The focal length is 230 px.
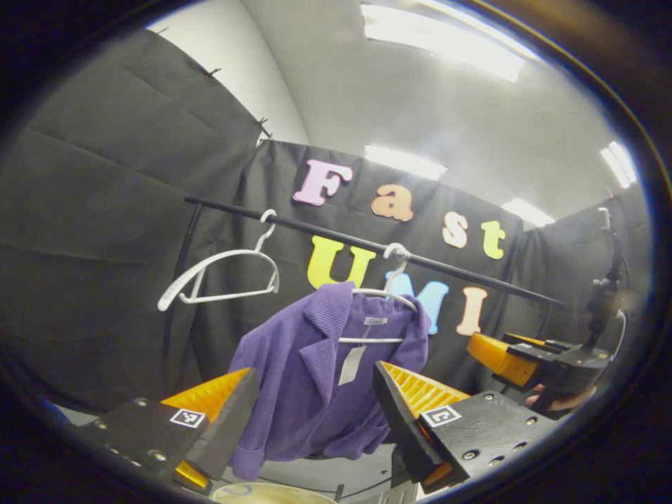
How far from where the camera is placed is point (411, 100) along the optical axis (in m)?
1.807

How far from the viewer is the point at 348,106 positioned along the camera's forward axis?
2195 mm

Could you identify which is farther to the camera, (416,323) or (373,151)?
(373,151)

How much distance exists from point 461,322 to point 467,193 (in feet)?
3.022

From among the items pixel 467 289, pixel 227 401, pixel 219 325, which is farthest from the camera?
pixel 467 289

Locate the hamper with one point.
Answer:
[271, 494]

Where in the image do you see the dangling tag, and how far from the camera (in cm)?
[351,365], 36.4 cm

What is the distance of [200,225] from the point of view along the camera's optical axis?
94.9 cm

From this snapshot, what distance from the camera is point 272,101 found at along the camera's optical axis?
64.45 inches

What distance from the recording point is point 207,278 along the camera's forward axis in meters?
0.989

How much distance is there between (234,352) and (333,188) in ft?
3.763

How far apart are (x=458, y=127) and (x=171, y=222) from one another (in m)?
2.913

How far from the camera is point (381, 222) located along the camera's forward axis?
3.979 ft

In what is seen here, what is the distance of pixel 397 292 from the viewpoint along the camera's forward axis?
109.3cm

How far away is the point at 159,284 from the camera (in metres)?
0.750

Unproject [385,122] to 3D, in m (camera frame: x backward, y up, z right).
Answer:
(-2.373, 1.861, 0.685)

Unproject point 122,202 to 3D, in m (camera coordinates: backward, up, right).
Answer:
(-0.515, 0.216, -0.771)

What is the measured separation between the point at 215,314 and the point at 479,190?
153.45 inches

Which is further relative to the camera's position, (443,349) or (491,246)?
(491,246)
